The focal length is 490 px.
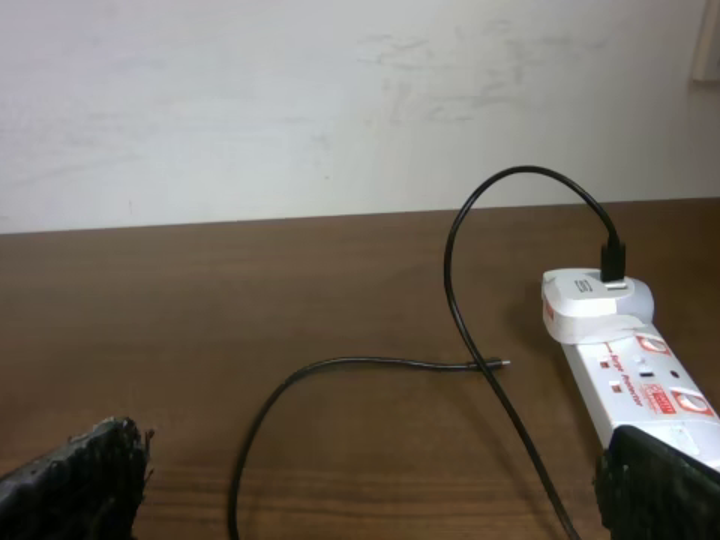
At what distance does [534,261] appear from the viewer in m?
0.487

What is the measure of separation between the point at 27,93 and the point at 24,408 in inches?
15.91

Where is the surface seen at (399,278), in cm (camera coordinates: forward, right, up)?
(48.1, 4.0, -0.8)

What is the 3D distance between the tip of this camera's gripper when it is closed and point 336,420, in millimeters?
242

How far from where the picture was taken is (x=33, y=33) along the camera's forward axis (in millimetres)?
548

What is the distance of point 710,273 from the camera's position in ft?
1.439

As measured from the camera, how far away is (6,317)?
1.589 feet

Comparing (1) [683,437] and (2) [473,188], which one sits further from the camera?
(2) [473,188]

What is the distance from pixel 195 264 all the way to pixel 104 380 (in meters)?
0.186

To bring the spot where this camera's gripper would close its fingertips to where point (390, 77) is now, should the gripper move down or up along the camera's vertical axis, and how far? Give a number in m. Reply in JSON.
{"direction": "up", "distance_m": 0.250}

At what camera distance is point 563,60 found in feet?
1.705

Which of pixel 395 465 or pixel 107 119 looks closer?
pixel 395 465

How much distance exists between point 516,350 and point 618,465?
0.294 meters

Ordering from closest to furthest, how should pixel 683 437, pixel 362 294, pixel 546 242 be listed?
pixel 683 437 → pixel 362 294 → pixel 546 242

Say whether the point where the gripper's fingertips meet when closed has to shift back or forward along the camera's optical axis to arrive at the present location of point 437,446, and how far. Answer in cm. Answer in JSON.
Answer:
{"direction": "forward", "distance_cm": 20.6}

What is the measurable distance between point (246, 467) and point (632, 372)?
0.248 m

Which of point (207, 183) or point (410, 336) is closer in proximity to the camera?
point (410, 336)

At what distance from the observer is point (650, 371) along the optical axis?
0.301m

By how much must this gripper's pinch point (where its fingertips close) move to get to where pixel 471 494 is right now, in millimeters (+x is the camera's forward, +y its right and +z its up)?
(175, 60, -91)

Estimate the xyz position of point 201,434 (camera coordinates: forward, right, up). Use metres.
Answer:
(0.328, -0.105, -0.110)

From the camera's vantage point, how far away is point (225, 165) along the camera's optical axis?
1.993 feet

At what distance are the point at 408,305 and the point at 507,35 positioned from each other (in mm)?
314

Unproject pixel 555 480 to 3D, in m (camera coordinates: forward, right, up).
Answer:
(0.272, 0.111, -0.120)

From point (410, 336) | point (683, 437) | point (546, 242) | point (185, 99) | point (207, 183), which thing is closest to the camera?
point (683, 437)

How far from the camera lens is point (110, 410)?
0.358 meters

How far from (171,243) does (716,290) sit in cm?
57.7

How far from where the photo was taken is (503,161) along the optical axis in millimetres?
580
